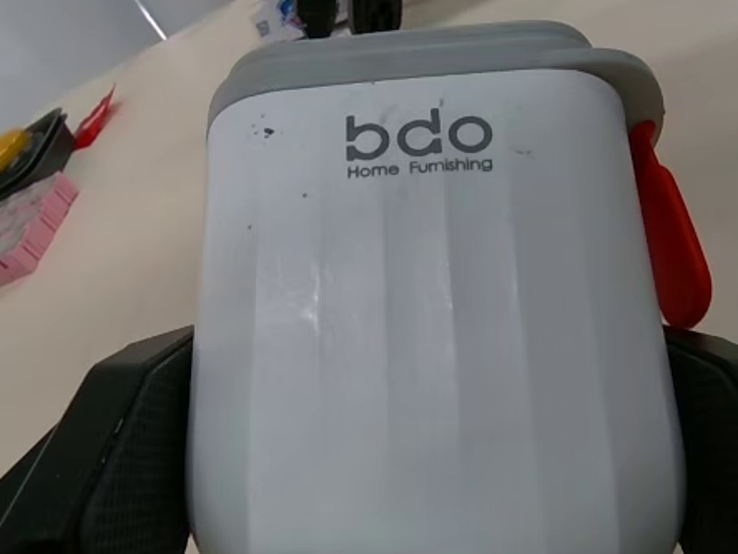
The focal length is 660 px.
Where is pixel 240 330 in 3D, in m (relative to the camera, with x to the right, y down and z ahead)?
(-0.016, 0.007, 0.080)

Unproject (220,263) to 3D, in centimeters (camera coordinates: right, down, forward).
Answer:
(-2.0, -0.2, 8.7)

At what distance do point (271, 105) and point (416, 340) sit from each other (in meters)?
0.043

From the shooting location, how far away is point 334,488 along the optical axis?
0.231 feet

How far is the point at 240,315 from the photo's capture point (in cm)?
8.1

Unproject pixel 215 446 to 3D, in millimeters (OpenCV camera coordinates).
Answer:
(-18, 20, 76)

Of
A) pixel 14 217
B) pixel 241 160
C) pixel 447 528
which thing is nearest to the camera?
pixel 447 528

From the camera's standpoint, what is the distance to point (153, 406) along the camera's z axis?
75mm

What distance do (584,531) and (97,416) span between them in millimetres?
53

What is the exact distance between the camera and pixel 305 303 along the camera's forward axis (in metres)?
0.080

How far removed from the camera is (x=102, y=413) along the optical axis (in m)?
0.069

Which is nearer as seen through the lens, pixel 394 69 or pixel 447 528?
pixel 447 528

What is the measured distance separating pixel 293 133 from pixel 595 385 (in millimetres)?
52

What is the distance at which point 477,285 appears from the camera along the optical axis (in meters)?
0.077

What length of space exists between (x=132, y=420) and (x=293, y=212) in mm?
33

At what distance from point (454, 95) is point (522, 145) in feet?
0.040

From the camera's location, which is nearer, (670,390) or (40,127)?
(670,390)

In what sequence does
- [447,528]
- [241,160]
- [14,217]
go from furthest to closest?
[14,217] → [241,160] → [447,528]

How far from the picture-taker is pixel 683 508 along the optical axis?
7.4 centimetres

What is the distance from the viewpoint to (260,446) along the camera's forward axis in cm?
7.3

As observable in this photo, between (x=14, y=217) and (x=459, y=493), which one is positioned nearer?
(x=459, y=493)

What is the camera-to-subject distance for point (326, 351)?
7.6 cm

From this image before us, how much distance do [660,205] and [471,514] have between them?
2.20 inches
